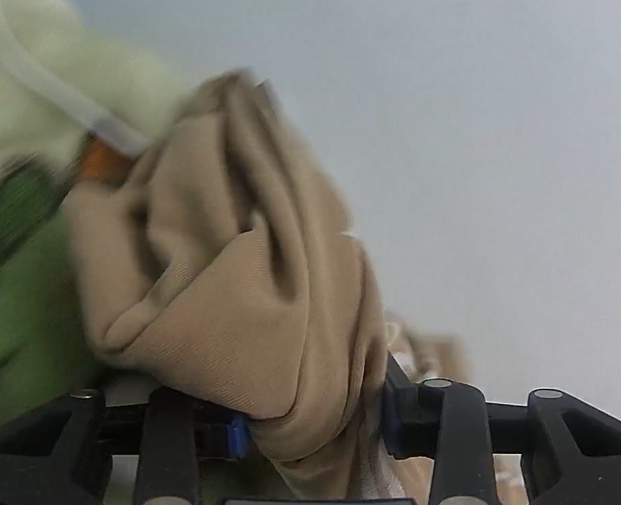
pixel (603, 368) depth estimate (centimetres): 37.8
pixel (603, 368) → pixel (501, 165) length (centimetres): 20.0
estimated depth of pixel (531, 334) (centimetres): 40.1
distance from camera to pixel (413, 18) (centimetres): 44.3
